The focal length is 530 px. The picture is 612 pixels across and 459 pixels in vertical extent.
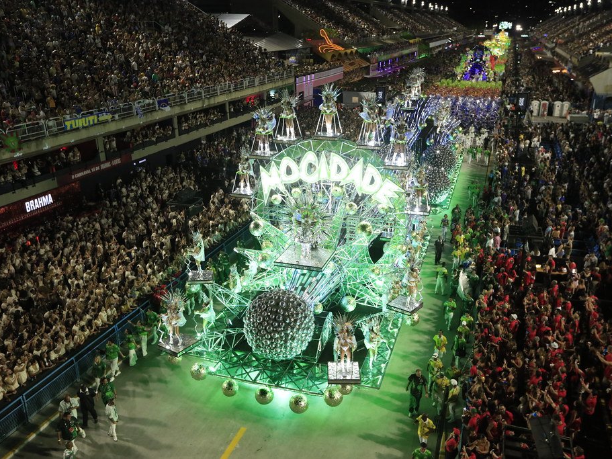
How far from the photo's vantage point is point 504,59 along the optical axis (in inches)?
3081

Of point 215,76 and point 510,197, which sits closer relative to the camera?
point 510,197

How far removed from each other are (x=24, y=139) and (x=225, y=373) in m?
10.6

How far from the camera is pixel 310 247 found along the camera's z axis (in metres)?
12.9

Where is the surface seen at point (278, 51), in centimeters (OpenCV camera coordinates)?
(-245, -1590, 4750)

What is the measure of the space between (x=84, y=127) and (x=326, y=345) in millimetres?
12665

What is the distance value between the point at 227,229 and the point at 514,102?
30.7m

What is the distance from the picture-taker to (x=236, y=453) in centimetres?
1038

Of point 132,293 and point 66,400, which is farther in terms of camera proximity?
point 132,293

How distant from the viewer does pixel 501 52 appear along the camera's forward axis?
77.1 m

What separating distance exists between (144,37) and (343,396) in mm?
24505

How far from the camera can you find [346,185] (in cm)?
1437

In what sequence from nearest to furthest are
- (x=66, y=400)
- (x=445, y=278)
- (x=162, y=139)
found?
(x=66, y=400) → (x=445, y=278) → (x=162, y=139)

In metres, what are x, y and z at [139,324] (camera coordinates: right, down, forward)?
(-4.14, 2.36, 13.34)

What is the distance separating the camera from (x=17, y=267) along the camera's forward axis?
1504 cm

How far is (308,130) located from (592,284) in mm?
20611

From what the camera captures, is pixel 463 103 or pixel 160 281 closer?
pixel 160 281

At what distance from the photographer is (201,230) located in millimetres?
18439

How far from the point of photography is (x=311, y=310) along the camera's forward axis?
39.7ft

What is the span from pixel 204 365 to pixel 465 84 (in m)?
44.3

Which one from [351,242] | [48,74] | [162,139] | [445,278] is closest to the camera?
[351,242]

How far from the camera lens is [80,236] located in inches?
681

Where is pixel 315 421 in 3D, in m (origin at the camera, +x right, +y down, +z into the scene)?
(0.20, 4.03, 11.19)
